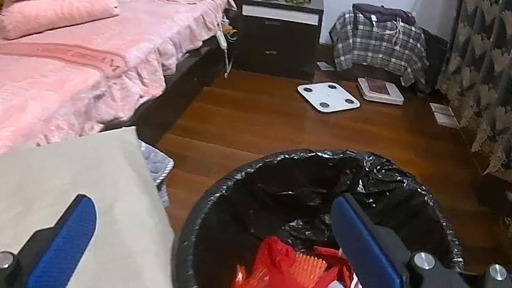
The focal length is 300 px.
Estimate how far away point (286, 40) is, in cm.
173.2
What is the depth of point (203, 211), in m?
0.341
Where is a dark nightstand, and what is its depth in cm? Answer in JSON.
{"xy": [279, 32], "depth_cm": 172.5}
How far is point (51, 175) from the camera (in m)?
0.404
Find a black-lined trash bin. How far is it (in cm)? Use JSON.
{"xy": [281, 195], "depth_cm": 43.0}
